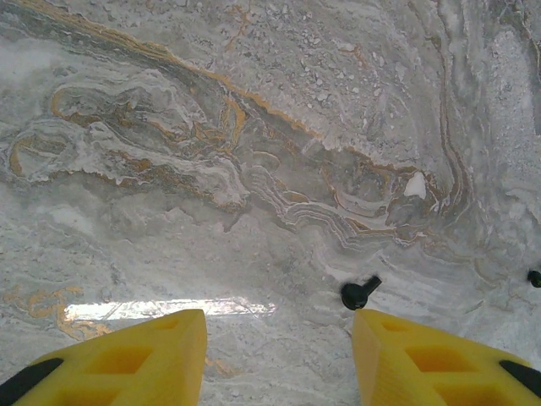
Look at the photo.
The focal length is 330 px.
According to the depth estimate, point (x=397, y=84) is 8 in from the camera.
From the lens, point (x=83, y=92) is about 5 in away.
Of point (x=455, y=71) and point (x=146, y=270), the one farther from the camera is point (x=455, y=71).
